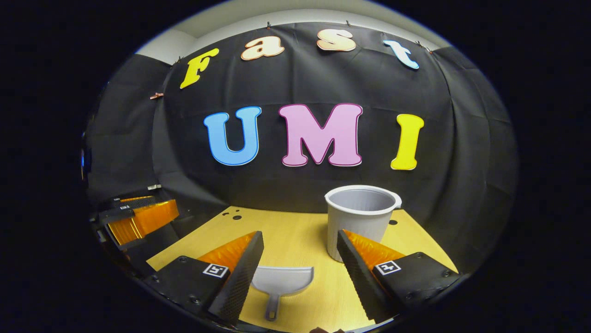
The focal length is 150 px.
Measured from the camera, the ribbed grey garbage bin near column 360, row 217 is 30.7 cm away.
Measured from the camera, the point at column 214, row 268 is 6.2 cm away.
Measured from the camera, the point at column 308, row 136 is 59.3 cm away.
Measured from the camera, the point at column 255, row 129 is 61.3 cm away.
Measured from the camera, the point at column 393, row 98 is 48.4 cm away.
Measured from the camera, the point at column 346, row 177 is 63.0 cm away.
